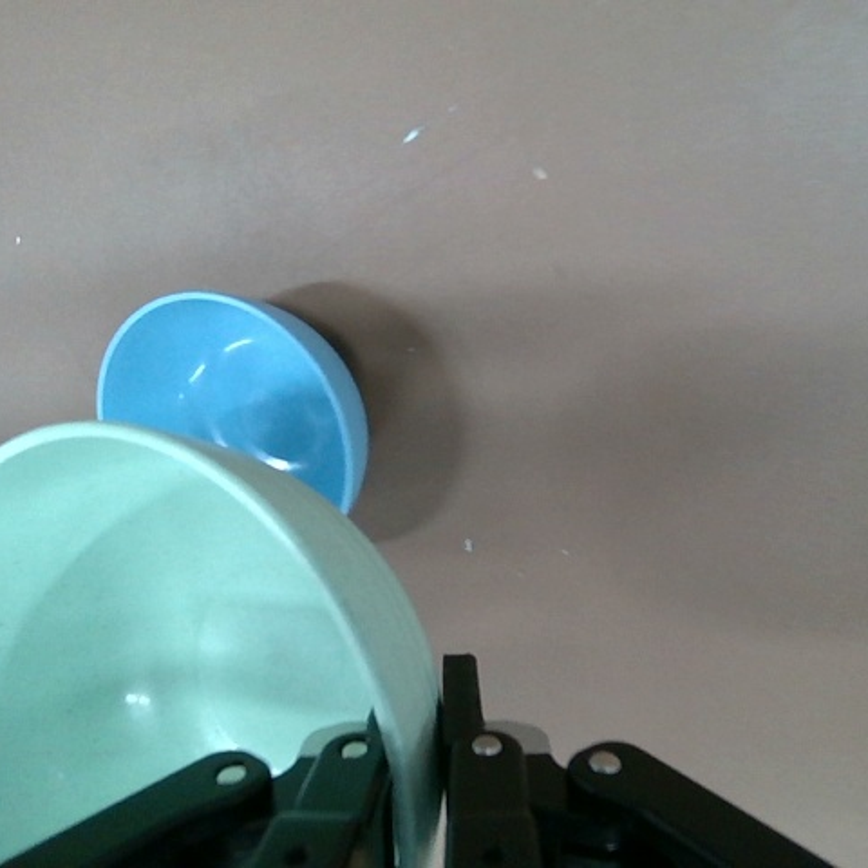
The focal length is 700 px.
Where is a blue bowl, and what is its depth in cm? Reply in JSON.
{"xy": [219, 369], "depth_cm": 34.1}
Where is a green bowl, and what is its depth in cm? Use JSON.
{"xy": [132, 604], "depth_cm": 18.7}
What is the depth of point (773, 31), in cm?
24.6
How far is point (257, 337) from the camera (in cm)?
32.9
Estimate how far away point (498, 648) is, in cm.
36.6
